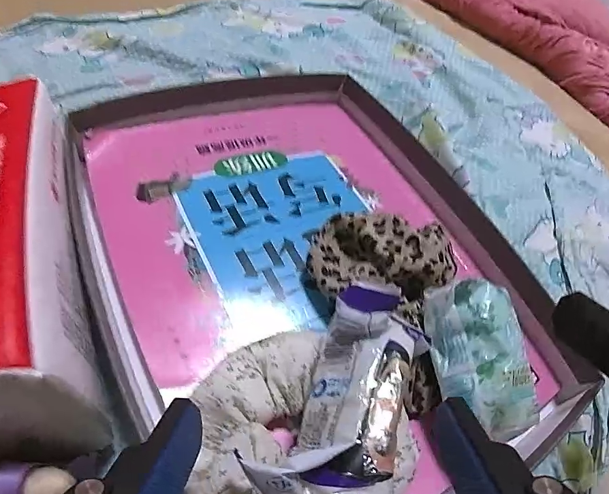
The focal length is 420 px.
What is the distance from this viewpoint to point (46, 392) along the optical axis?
0.102 meters

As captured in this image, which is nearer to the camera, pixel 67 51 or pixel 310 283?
pixel 310 283

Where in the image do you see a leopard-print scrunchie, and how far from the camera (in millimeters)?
(381, 244), 208 millimeters

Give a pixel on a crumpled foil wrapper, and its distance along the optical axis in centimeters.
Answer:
[347, 431], 12.9 centimeters

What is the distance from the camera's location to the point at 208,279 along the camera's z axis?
0.699ft

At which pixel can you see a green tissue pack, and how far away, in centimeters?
(483, 356), 17.1 centimeters

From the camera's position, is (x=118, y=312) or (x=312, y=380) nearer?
(x=312, y=380)

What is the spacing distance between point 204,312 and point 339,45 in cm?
37.4

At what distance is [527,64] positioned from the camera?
0.593 meters

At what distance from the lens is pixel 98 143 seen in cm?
25.0

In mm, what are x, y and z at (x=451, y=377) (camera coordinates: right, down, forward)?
(66, 58, 174)

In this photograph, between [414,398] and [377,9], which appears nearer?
[414,398]

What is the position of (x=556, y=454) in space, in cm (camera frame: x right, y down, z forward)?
(14.8, 11.8, 18.9)

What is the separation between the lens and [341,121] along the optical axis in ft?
1.086

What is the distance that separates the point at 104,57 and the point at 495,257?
39.3cm

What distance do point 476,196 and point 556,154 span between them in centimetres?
17.0

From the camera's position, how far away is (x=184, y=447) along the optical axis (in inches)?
3.69

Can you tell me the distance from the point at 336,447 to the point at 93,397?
8.9cm

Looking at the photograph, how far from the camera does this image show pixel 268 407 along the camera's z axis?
158 millimetres

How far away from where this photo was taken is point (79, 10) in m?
0.421
